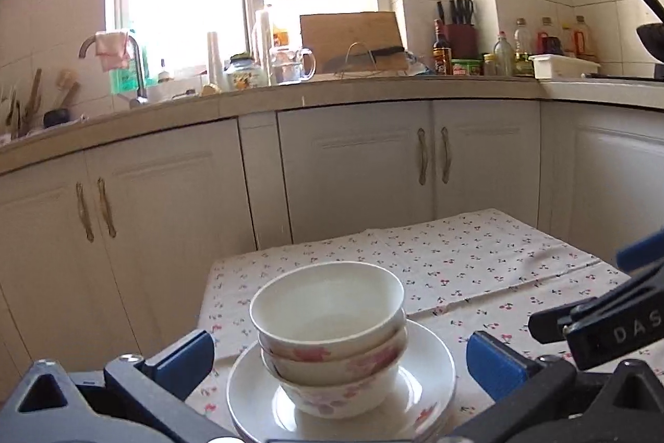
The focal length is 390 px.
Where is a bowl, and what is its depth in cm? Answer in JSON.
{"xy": [332, 373], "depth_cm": 23.3}
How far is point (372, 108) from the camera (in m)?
0.87
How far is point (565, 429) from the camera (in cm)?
5.6
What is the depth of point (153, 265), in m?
0.85
